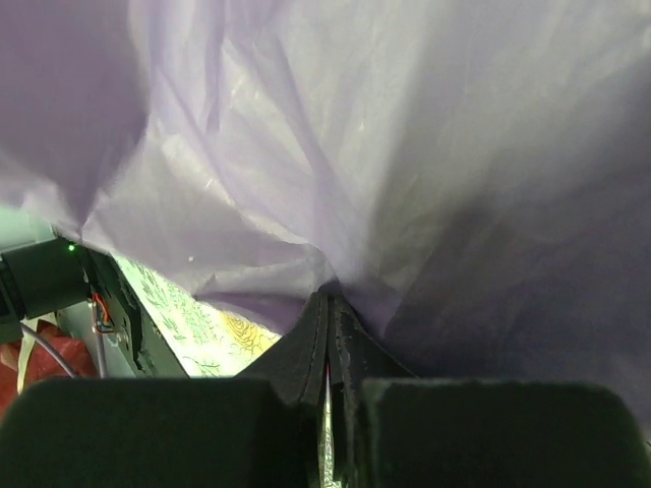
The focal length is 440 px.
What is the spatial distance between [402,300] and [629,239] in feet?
0.188

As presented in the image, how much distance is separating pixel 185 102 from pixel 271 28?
6.5 centimetres

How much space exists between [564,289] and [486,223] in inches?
0.83

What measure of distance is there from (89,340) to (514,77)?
647mm

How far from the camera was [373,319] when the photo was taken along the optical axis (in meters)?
0.132

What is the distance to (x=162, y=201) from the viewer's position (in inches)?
7.94

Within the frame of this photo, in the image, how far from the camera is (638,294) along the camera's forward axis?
81mm

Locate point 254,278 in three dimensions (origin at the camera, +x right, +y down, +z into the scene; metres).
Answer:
(-0.027, 0.013, 0.170)

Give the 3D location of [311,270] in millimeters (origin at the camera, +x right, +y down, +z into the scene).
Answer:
(-5, 9, 148)

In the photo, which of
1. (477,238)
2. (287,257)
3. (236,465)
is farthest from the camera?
(287,257)

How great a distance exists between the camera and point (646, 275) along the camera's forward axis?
0.260 feet

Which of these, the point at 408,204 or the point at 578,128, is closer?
the point at 578,128

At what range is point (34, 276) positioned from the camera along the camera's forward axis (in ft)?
1.216

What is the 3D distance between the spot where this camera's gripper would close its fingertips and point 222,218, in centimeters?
6.0

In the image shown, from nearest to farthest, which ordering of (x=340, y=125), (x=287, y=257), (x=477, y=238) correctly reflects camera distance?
(x=477, y=238) → (x=340, y=125) → (x=287, y=257)

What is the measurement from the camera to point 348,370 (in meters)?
0.081

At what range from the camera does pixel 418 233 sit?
11.3cm

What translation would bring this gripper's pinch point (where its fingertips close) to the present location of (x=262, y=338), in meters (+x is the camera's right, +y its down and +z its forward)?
(-0.031, 0.024, 0.055)

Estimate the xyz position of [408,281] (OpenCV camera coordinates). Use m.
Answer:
(0.022, 0.010, 0.119)

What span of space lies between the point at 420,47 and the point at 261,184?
0.077 metres

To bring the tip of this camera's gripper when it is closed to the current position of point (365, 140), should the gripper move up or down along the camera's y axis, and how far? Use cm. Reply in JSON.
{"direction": "up", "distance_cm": 4.8}

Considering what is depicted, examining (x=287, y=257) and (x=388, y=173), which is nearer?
(x=388, y=173)

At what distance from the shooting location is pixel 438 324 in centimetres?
11.7

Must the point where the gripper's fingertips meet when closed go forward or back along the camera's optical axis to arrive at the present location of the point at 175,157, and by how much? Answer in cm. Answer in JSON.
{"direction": "forward", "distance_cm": 4.5}

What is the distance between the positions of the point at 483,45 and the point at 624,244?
0.047 meters

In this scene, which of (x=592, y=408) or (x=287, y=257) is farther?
(x=287, y=257)

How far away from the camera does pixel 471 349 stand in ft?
0.373
